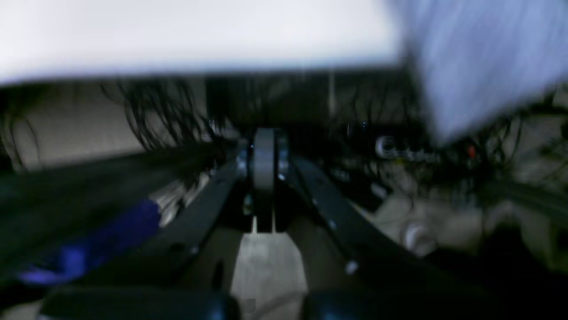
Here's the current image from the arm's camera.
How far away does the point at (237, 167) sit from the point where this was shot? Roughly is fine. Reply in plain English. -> Measured from the camera, the point at (237, 167) is 9cm away.
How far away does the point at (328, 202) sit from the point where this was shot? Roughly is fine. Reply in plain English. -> Measured from the camera, the point at (328, 202) is 7cm away.
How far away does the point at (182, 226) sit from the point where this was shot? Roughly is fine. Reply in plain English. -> Measured from the camera, the point at (182, 226) is 6cm away.
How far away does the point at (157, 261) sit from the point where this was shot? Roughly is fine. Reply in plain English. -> Measured from the camera, the point at (157, 261) is 5cm away.
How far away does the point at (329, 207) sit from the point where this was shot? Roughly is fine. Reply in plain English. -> Measured from the camera, the point at (329, 207) is 7cm away.
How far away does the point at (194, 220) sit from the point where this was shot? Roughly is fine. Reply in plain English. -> Measured from the camera, the point at (194, 220) is 7cm away.
